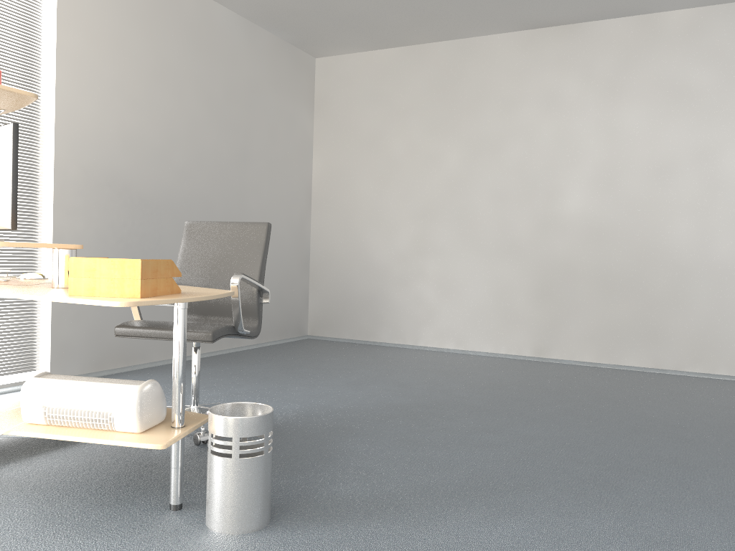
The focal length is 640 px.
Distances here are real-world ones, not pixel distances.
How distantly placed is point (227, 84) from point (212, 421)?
417 centimetres

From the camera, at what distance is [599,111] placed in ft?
18.0

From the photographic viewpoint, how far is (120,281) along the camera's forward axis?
1.89 m

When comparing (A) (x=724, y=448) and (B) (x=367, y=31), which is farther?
(B) (x=367, y=31)

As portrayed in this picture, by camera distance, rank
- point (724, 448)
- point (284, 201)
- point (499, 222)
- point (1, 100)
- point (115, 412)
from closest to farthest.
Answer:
point (115, 412)
point (1, 100)
point (724, 448)
point (499, 222)
point (284, 201)

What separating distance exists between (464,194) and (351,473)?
3.95 meters

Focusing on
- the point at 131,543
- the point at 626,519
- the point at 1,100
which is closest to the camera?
the point at 131,543

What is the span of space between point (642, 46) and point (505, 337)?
2.75 meters

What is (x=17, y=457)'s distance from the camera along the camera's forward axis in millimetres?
2646

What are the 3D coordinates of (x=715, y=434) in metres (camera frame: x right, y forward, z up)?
(1.84, 3.36, -0.84)

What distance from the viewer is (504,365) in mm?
5414

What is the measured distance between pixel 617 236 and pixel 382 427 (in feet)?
10.4

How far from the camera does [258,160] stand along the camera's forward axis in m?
5.95

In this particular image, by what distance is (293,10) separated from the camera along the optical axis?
548cm

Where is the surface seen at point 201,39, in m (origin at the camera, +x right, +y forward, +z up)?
(-1.36, 5.21, 1.93)

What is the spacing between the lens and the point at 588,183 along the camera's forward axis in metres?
5.55

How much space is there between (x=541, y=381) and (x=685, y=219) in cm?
186

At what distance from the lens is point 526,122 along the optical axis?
5.78 metres

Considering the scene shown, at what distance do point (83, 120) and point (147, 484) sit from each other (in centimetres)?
281

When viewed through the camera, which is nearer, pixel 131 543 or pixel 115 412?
pixel 131 543

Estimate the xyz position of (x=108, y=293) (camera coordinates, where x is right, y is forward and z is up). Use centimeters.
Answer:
(-77, 190, -5)

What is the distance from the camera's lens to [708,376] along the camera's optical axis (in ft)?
16.8

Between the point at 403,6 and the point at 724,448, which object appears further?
the point at 403,6
